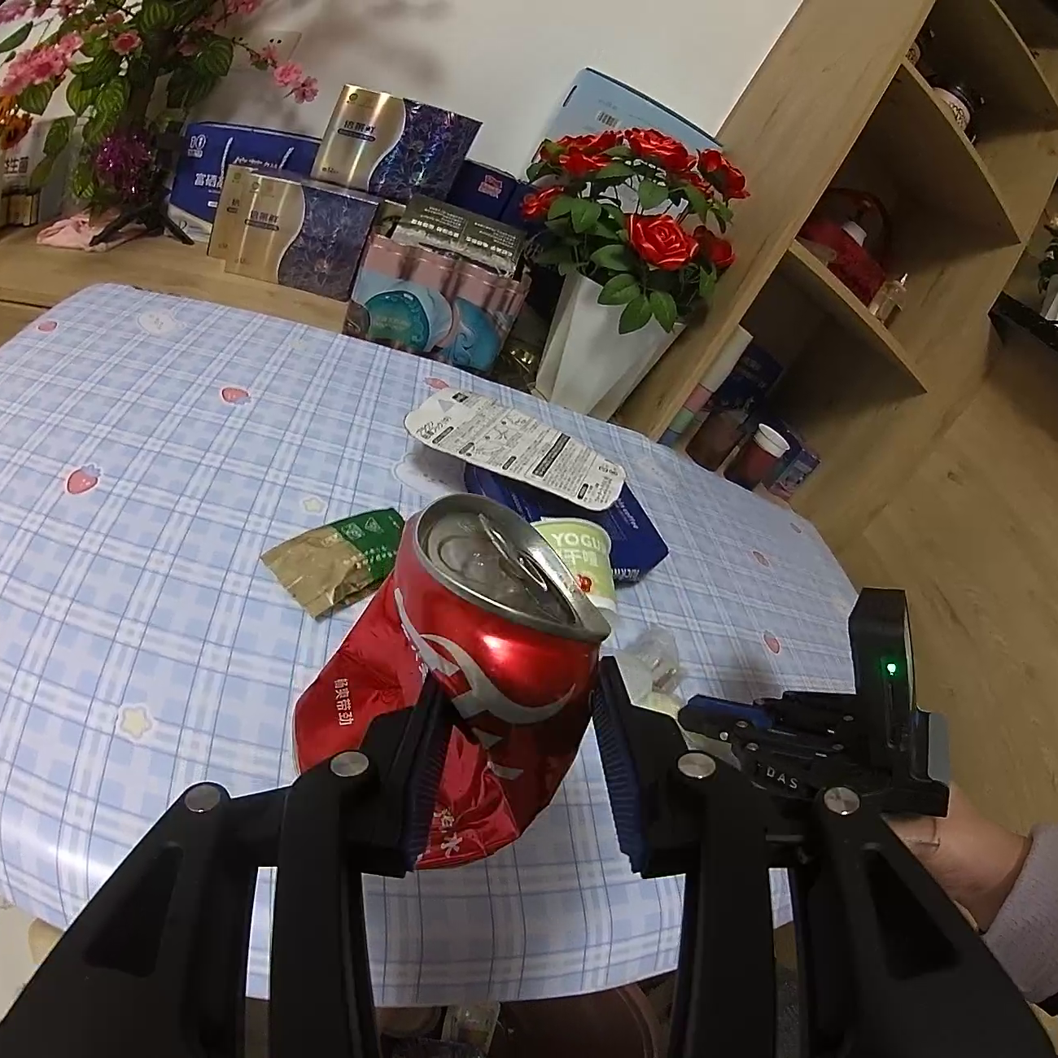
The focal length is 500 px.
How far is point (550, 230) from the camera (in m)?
0.566
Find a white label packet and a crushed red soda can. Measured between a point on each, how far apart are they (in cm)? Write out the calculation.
White label packet: pixel (489, 435), depth ≈ 38.5 cm
Crushed red soda can: pixel (480, 608), depth ≈ 10.8 cm
Offset across the image ≈ 9.8 cm
Depth offset = 38.5 - 10.8 = 27.7 cm
Distance = √(offset across the image² + depth offset²) = √(9.8² + 27.7²) = 29.4 cm
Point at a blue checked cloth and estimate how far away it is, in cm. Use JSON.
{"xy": [123, 596], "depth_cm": 21.0}
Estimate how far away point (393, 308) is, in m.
0.532
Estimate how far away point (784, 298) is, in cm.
83.8
